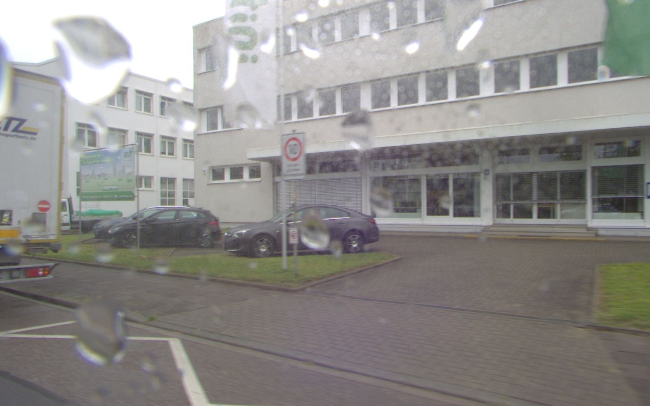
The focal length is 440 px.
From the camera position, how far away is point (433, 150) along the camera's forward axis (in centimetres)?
1981

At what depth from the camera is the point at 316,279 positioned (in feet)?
28.5

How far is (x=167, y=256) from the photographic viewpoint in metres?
13.7

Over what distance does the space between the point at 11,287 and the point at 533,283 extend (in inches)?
404

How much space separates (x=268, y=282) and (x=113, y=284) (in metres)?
3.16

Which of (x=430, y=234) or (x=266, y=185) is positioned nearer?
(x=430, y=234)

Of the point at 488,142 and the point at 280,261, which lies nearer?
the point at 280,261

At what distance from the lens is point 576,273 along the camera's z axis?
923 cm

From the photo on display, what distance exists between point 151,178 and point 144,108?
608cm

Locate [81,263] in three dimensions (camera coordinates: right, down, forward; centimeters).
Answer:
(-647, 155, 1226)

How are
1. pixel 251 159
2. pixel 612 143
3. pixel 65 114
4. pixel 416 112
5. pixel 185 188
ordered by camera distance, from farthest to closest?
1. pixel 185 188
2. pixel 251 159
3. pixel 416 112
4. pixel 612 143
5. pixel 65 114

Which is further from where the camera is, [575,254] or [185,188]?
[185,188]

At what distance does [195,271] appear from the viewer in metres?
9.79

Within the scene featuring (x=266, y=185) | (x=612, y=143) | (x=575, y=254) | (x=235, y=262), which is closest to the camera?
(x=235, y=262)

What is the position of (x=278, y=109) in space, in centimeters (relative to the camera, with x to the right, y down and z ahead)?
(-97, -190, 951)

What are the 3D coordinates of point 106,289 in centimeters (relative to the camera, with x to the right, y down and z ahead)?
(-409, 157, 860)

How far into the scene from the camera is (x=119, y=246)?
55.3 ft

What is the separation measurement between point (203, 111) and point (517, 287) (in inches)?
975

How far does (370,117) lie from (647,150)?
11667mm

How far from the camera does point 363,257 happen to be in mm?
11908

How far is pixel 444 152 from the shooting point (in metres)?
20.1

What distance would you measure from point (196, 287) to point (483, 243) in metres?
10.6

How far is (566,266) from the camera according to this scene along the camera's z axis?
10.0 meters
